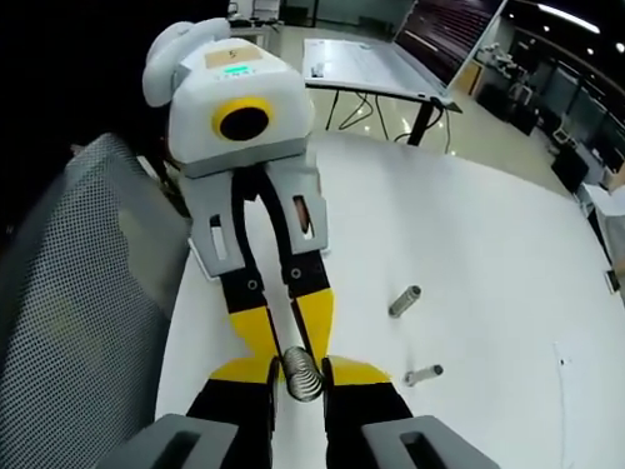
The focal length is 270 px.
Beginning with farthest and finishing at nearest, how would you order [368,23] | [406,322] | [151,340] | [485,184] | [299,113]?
1. [368,23]
2. [485,184]
3. [406,322]
4. [151,340]
5. [299,113]

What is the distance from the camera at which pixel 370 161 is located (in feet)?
1.52

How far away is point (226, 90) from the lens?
9.2 cm

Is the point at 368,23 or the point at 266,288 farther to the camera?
the point at 368,23

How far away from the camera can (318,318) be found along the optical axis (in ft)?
0.46

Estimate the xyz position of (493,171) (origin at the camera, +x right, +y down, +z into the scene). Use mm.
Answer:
(458, -160, 543)

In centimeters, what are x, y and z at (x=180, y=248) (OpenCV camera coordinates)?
(-16.2, 1.6, 29.8)

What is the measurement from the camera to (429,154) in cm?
52.2

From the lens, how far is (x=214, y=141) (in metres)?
0.12

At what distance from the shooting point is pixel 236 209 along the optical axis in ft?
0.50

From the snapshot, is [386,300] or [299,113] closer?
[299,113]

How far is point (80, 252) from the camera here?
166 mm

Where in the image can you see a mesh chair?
(74, 314)

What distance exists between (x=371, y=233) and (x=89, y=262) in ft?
1.11

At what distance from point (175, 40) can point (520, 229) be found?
61.0 centimetres

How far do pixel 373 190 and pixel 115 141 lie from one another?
364mm

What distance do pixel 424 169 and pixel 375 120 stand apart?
202.2cm

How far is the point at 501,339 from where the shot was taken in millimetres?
277
